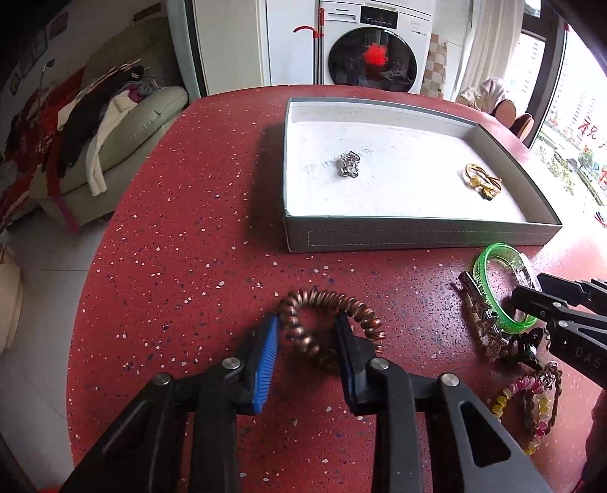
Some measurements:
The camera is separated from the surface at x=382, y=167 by 205 mm.
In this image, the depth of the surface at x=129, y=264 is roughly 155 mm.
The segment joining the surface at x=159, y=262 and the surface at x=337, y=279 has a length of 134 mm.
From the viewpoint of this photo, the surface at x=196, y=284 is 145 mm away.
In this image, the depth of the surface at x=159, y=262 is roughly 156 mm.
